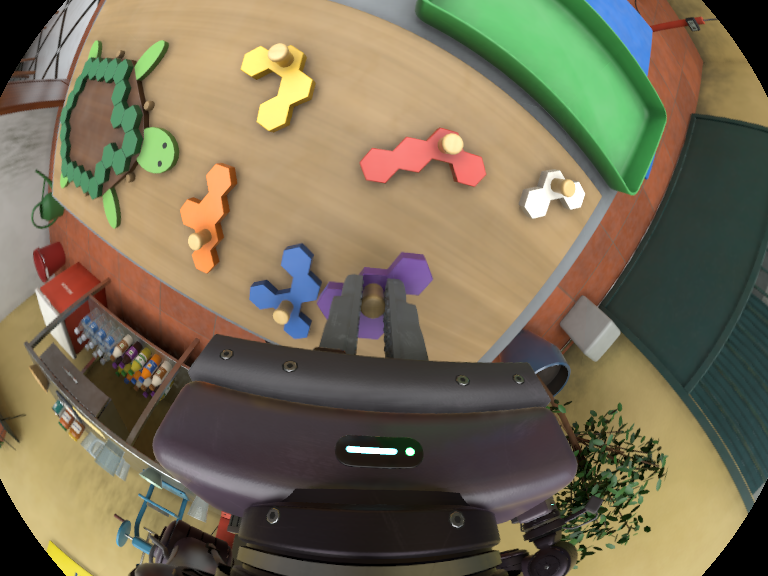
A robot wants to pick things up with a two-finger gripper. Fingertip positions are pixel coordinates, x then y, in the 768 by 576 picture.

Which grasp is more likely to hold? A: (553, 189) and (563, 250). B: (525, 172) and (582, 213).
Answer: B

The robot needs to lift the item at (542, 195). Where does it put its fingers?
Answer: [[549, 158], [555, 214]]

